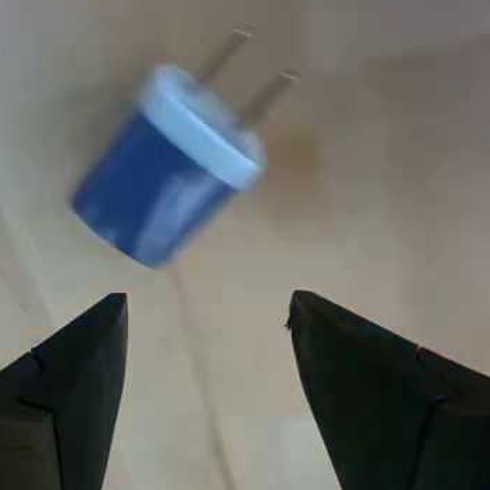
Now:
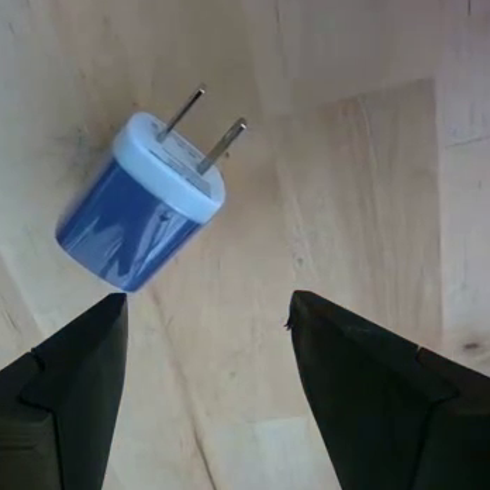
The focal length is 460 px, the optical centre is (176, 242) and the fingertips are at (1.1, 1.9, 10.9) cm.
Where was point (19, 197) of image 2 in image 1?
[32, 163]
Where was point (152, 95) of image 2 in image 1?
[183, 52]
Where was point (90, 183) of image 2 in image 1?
[111, 138]
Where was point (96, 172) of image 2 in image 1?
[118, 126]
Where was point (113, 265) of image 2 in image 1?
[134, 234]
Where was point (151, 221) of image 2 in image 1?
[179, 183]
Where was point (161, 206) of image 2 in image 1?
[191, 166]
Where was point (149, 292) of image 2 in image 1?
[171, 274]
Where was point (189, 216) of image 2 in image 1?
[222, 178]
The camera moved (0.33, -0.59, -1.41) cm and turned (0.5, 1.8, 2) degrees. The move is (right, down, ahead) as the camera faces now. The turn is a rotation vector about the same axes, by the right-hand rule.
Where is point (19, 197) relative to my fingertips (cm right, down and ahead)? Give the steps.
In image 1: (32, 163)
Lens distortion: small
Corrected for the turn = (32, 163) rotated by (-0.5, -1.8, -2) degrees = (14, 172)
Shift in y = 172 - 197 = -25 px
Pixels from centre = 172 - 242 = -70 px
Depth = (focal length * move down - pixels from centre * move ahead) / shift = (460 * (-0.59) - (-70) * (-1.41)) / (-25) = (-271.4 - 98.7) / (-25) = -370.1 / (-25) = 14.8 cm
Right of the camera = (x - centre x) * depth / focal length = (19 - 176) * 14.8 / 460 = -5.1 cm
Down from the camera = (y - centre y) * depth / focal length = (197 - 242) * 14.8 / 460 = -1.4 cm
From the fingertips = (right, down, depth) - fingertips = (-5.1, -1.4, 14.8) - (1.1, 1.9, 10.9) = (-6.2, -3.3, 3.9) cm
Between the fingers? no
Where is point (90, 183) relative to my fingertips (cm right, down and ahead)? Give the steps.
In image 1: (111, 138)
Lens distortion: small
Corrected for the turn = (111, 138) rotated by (-0.5, -1.8, -2) degrees = (93, 144)
Shift in y = 144 - 183 = -39 px
Pixels from centre = 144 - 242 = -98 px
Depth = (focal length * move down - pixels from centre * move ahead) / shift = (460 * (-0.59) - (-98) * (-1.41)) / (-39) = (-271.4 - 138.18) / (-39) = -409.58 / (-39) = 10.5 cm
Right of the camera = (x - centre x) * depth / focal length = (90 - 176) * 10.5 / 460 = -2.0 cm
Down from the camera = (y - centre y) * depth / focal length = (183 - 242) * 10.5 / 460 = -1.3 cm
From the fingertips = (right, down, depth) - fingertips = (-2.0, -1.3, 10.5) - (1.1, 1.9, 10.9) = (-3.1, -3.2, -0.4) cm
Between the fingers? no
